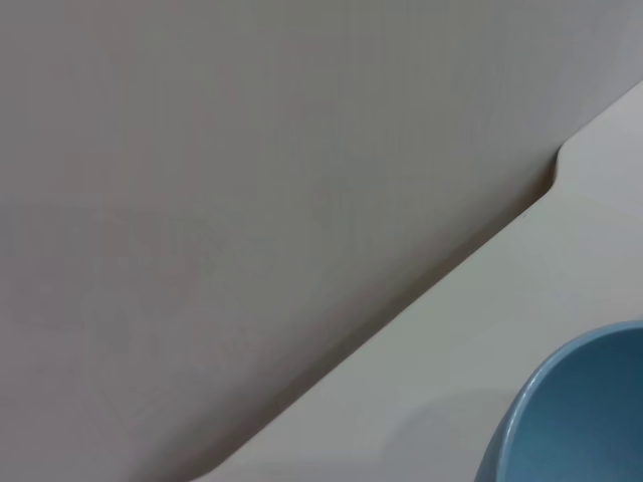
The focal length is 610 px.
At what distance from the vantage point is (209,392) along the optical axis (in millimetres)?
342

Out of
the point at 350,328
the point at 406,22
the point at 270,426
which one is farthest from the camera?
the point at 350,328

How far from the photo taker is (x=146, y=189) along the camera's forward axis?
0.792 ft

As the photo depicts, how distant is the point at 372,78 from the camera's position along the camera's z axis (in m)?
0.29

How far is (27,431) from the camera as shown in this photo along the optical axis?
0.27m

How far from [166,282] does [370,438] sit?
14.5 cm

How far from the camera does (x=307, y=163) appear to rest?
296 millimetres

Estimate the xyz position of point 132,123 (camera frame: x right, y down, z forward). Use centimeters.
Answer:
(-6.6, -4.4, 22.2)

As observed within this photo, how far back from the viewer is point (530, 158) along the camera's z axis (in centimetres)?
45.5

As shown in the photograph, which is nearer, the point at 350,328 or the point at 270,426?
the point at 270,426

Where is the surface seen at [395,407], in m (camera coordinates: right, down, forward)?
(0.045, 0.092, 0.346)

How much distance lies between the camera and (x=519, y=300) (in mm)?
385

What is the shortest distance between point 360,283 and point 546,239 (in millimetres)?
133

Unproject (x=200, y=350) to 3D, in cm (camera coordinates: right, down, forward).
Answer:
(-5.9, 5.6, 31.8)

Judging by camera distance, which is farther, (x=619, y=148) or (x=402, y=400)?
(x=619, y=148)

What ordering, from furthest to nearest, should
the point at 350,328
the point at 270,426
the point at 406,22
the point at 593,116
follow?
the point at 593,116 > the point at 350,328 > the point at 270,426 > the point at 406,22

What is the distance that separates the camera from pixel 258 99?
0.25m

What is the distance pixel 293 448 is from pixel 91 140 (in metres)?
0.20

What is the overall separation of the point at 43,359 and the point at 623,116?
17.89 inches

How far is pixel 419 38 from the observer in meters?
0.30

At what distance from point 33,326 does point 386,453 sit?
19.0 cm

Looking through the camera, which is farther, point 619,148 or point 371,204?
point 619,148

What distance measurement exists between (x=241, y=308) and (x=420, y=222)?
0.460 feet
